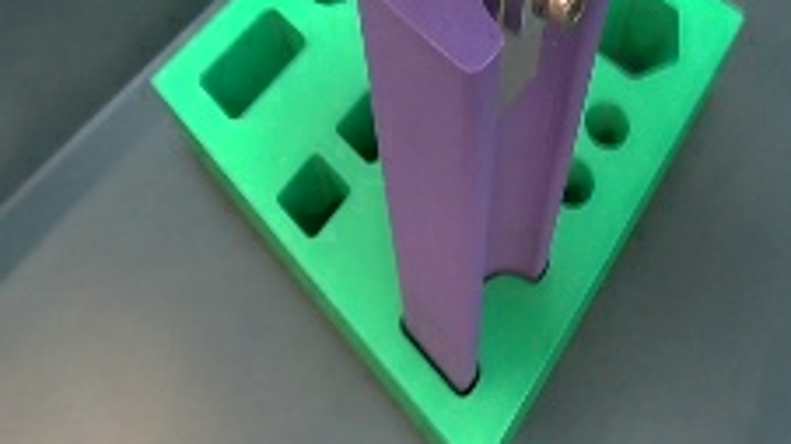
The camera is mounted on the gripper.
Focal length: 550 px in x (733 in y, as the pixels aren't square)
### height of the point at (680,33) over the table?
4.9 centimetres

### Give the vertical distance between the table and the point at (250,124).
5.0 centimetres

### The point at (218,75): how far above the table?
4.1 centimetres

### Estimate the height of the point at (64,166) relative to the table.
0.0 centimetres

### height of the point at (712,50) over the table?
5.0 centimetres

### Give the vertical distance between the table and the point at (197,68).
4.9 centimetres

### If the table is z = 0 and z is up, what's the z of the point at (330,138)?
5.0 centimetres

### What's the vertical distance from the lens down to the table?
27.3 centimetres

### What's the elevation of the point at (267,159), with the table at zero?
5.0 centimetres

